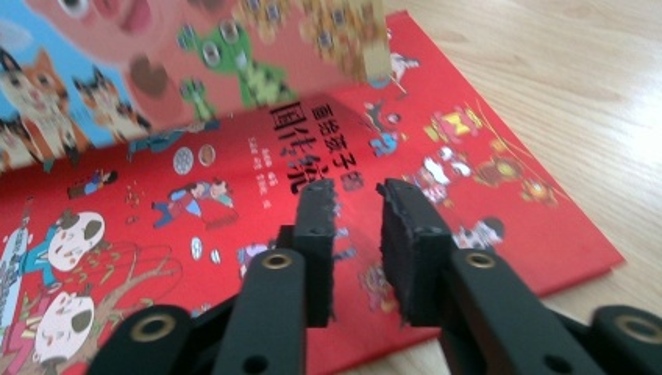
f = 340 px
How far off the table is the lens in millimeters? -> approx. 130 mm
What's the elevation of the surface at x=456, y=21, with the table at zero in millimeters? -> approx. 0 mm
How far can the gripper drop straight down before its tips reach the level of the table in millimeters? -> approx. 33 mm
